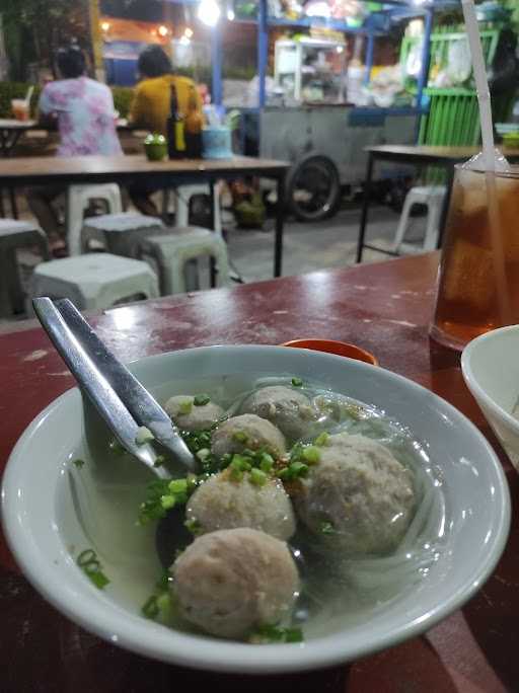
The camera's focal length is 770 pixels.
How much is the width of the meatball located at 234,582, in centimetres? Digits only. 4.0
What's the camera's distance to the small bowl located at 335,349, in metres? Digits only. 0.408
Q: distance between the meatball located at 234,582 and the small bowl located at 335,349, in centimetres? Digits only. 19.0
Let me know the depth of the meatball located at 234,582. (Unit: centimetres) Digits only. 23.9
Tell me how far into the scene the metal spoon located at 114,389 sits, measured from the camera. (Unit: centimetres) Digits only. 30.8
